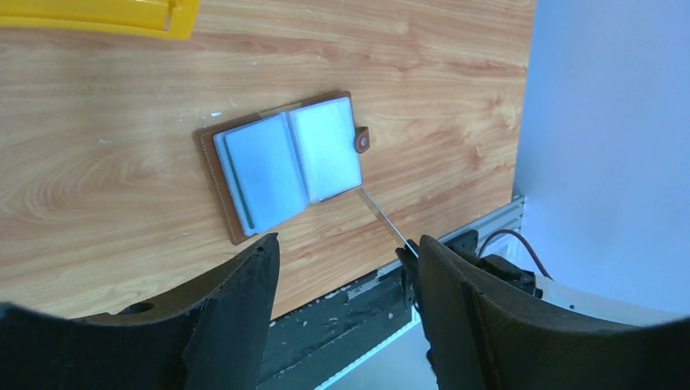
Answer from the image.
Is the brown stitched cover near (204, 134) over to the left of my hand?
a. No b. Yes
b
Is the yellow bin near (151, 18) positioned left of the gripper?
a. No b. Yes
b
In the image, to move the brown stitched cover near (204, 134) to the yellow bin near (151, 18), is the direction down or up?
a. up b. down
a
